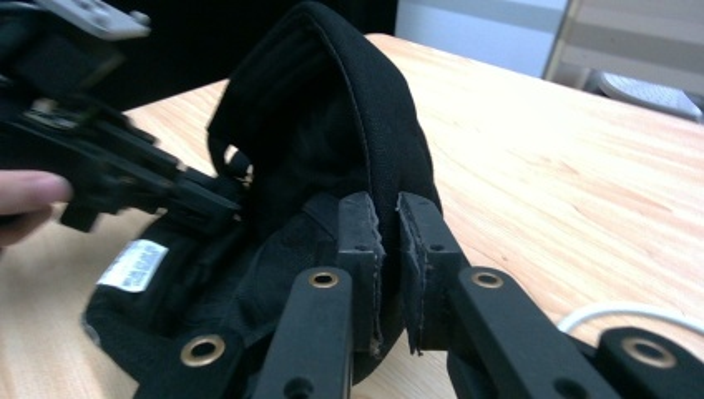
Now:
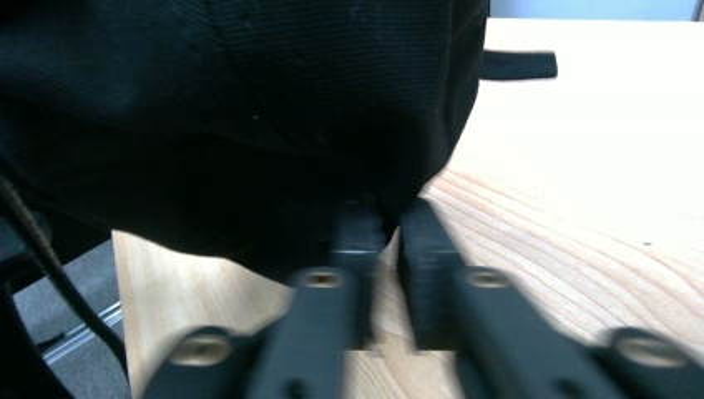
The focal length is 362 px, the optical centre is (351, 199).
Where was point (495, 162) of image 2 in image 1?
hidden
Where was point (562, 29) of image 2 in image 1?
[455, 63]
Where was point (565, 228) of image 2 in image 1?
hidden
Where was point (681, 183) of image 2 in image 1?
[528, 211]
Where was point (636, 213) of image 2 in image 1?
[498, 233]
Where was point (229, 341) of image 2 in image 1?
on the gripper
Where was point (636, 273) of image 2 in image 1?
hidden
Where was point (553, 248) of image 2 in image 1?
hidden
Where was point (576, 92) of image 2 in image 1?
[463, 123]
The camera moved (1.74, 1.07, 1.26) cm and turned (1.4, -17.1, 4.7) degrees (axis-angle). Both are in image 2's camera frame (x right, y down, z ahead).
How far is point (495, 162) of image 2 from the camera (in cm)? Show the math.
Match in image 1: hidden, so can't triangulate
Depth by eye ≈ 28.1 cm
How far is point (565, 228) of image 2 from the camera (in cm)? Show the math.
Match in image 1: hidden, so can't triangulate
Depth by eye ≈ 21.4 cm
